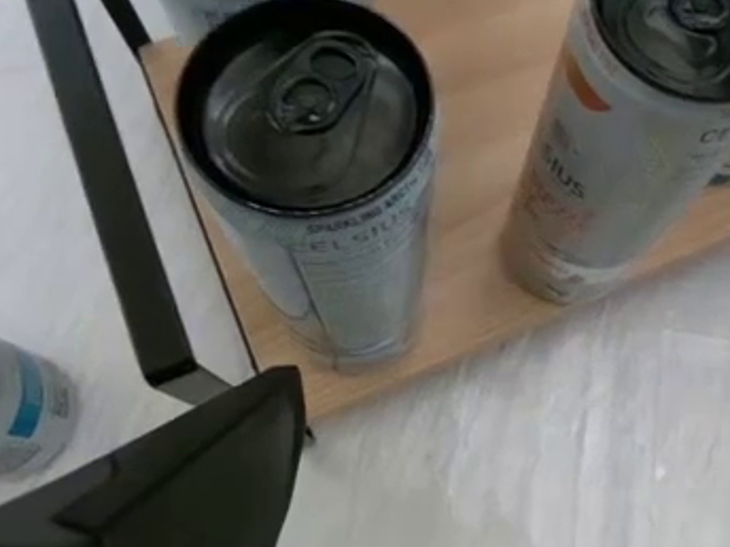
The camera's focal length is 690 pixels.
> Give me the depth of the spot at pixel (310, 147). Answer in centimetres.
14.9 centimetres.
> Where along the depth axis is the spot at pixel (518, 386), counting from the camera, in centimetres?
32.5 centimetres.
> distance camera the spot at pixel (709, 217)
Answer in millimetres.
298 millimetres.
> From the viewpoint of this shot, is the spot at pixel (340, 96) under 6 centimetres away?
No.
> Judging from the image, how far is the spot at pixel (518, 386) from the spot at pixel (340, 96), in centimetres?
21.1 centimetres.
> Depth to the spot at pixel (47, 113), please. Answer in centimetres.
39.5 centimetres.
